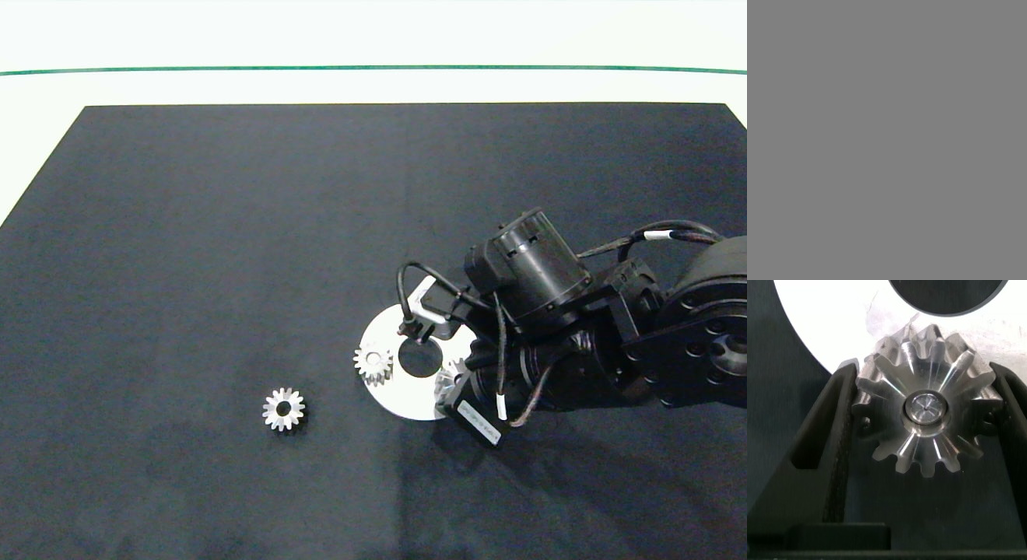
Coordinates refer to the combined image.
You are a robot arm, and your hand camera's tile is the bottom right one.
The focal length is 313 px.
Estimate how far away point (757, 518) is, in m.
0.07
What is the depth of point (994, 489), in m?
0.16
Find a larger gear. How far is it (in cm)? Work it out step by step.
Location: (923, 411)
Edge pixels: (859, 376), (986, 425)
Apparent size = √((986 - 859)² + (425 - 376)²) = 136 px
True size ≈ 4.5 cm
Distance = focal length × true size / apparent size = 313 × 4.5 / 136 = 10.4 cm
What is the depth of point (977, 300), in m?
0.12
